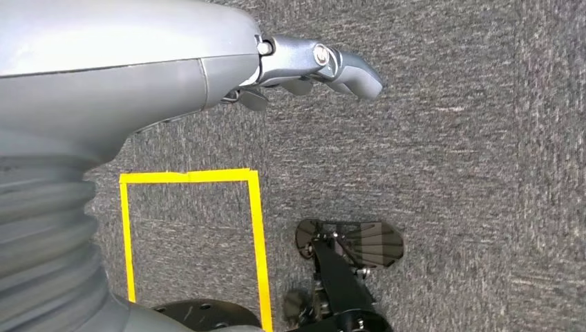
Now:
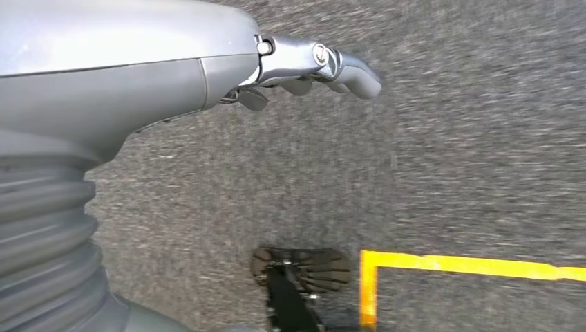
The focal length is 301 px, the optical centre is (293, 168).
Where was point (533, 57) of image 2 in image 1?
out of view
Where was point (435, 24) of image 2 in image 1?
out of view
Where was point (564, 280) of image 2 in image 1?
out of view
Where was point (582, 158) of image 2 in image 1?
out of view
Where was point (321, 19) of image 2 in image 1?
out of view
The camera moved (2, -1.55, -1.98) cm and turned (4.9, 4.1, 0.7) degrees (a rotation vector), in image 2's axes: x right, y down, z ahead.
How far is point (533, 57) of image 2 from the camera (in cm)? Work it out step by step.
Match in image 1: out of view, so can't triangulate
Depth ≈ 38.6 cm
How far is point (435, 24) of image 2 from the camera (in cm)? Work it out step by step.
Match in image 1: out of view, so can't triangulate
Depth ≈ 42.3 cm
